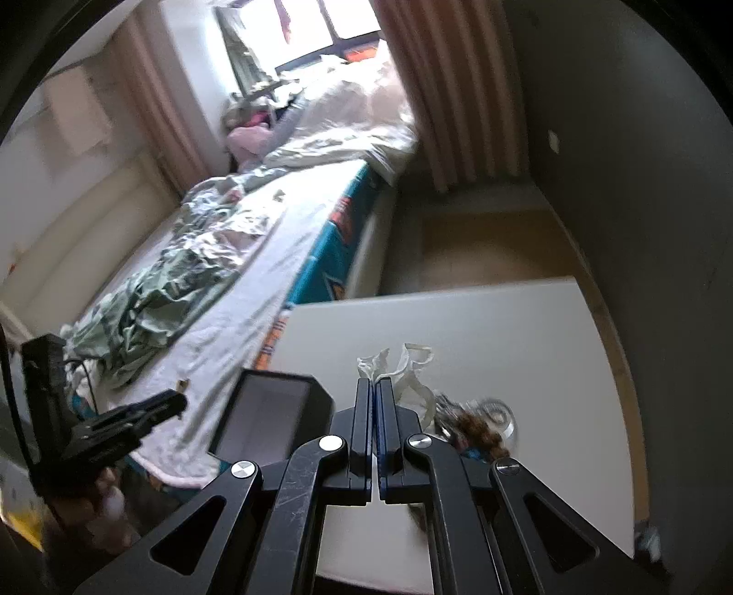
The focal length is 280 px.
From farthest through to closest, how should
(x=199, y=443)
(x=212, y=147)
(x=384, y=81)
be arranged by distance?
(x=212, y=147) → (x=384, y=81) → (x=199, y=443)

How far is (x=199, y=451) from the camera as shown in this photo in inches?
12.18

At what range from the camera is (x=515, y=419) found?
239 millimetres

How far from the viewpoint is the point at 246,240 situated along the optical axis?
69.0 centimetres

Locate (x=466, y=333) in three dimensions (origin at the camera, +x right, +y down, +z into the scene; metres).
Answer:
(0.117, 0.022, 0.329)

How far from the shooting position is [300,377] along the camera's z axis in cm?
28.5

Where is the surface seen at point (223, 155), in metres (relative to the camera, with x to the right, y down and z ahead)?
(-1.105, -1.205, 1.681)

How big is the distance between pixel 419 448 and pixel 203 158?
243.9 centimetres

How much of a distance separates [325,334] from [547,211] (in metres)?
1.349

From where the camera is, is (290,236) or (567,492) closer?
(567,492)

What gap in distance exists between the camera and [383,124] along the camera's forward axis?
1238 mm

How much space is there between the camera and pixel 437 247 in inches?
46.92

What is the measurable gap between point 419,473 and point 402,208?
156.8 cm

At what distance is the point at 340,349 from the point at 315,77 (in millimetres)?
2488

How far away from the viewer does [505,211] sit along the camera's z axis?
1.250 m

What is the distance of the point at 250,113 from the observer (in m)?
1.611

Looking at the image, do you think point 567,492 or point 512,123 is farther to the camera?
point 512,123

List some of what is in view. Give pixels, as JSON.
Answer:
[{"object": "crumpled white plastic wrapper", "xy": [403, 366]}]
